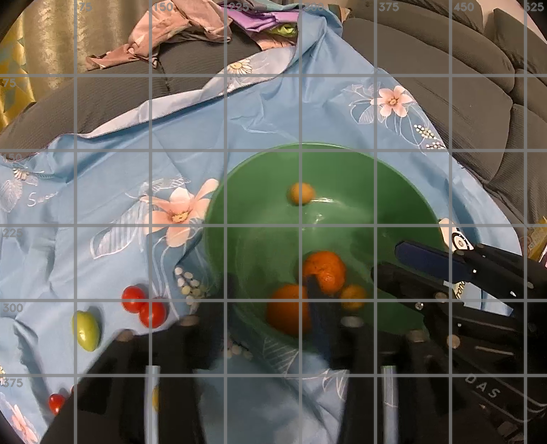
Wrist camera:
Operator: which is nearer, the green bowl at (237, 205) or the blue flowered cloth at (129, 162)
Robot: The green bowl.
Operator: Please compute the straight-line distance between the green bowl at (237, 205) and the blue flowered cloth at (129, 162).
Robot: 0.277 meters.
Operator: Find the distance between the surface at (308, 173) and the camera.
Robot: 0.246 meters.
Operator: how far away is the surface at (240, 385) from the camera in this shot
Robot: 0.131 meters.
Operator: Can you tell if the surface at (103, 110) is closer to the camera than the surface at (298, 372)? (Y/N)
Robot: N.
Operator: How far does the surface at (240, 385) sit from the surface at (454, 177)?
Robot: 0.506 meters.
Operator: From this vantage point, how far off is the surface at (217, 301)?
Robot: 0.090 meters.
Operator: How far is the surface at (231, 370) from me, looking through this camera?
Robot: 0.137 meters.
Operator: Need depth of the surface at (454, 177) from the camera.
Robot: 0.338 meters.
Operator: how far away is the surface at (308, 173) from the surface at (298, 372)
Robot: 0.206 meters.
